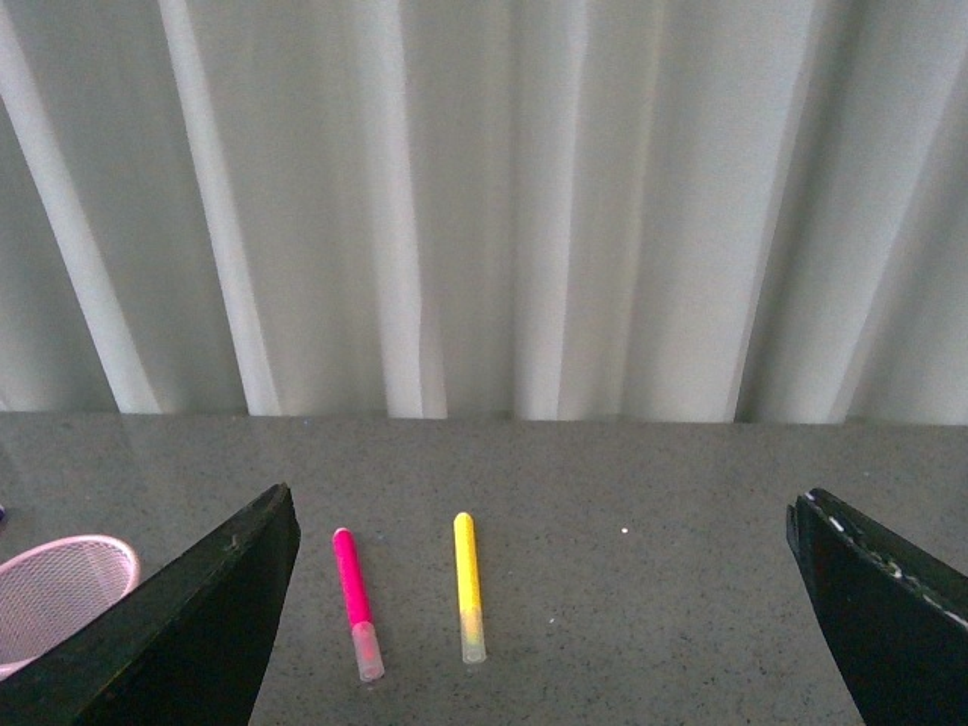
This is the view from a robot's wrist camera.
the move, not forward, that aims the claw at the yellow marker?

0.8 in to the left, then 11.1 in down

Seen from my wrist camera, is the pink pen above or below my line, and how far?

11.1 in down

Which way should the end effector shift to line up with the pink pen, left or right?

left

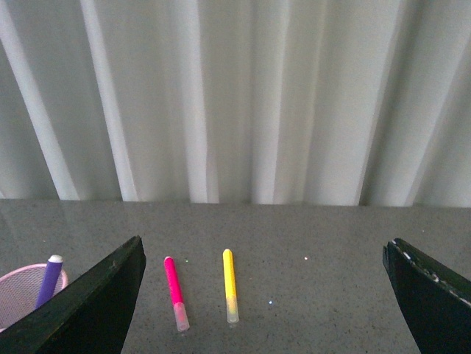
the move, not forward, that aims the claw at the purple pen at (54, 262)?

7.9 in to the left, then 6.2 in down

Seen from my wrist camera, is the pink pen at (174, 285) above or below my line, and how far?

11.1 in down

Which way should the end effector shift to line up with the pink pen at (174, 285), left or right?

left

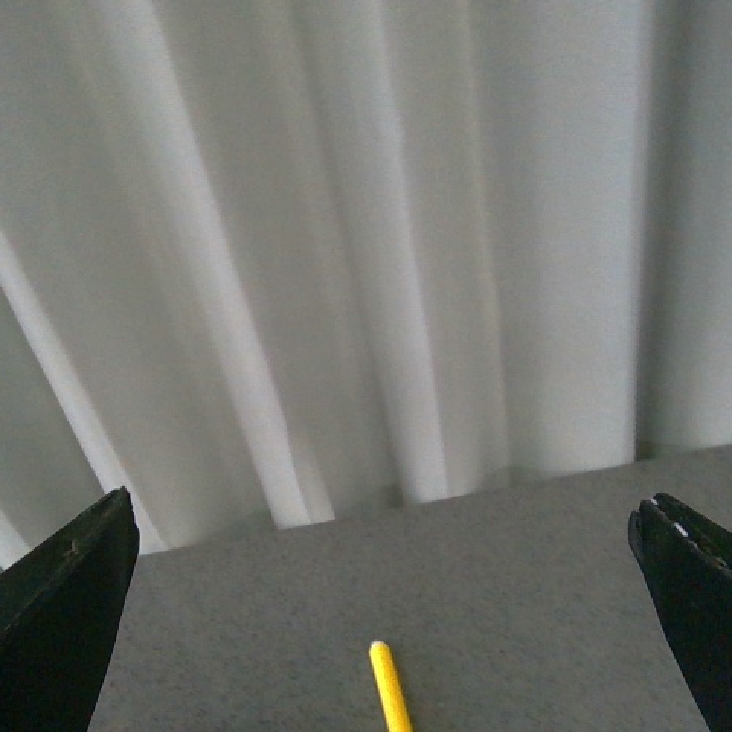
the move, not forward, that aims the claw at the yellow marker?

1.6 in to the right, then 13.9 in down

